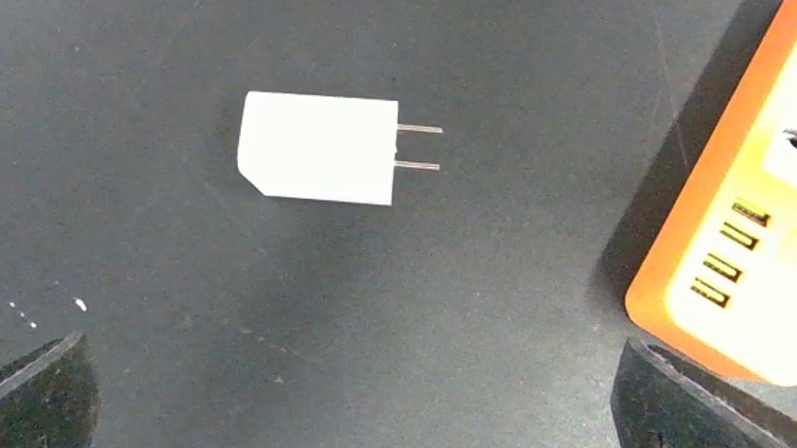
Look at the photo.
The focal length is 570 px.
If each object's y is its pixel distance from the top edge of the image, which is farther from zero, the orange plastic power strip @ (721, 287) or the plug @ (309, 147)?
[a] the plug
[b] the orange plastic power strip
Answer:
[b] the orange plastic power strip
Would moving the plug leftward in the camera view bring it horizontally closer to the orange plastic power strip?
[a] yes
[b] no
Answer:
[b] no
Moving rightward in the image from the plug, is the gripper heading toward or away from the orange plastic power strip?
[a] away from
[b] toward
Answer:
[b] toward
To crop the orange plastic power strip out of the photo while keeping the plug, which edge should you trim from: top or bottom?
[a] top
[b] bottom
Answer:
[b] bottom
